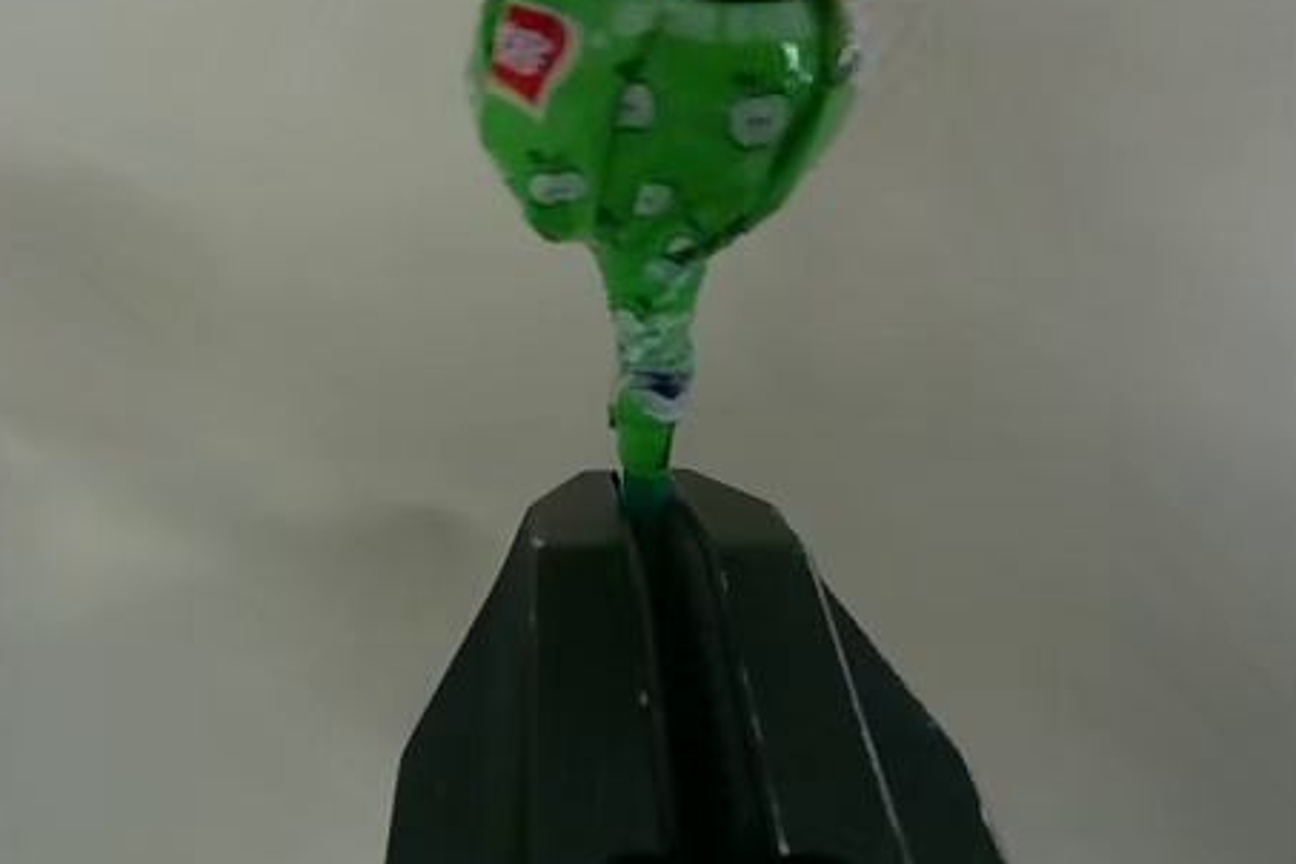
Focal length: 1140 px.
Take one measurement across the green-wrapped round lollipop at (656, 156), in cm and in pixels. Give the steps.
Physical size ≈ 2.6 cm
Opposite edges: (469, 60), (772, 216)
Size in pixels = √((772 - 469)² + (216 - 60)²) = 341 px
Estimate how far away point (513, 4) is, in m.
0.082
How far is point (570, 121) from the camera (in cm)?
8.1
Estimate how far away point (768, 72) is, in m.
0.078
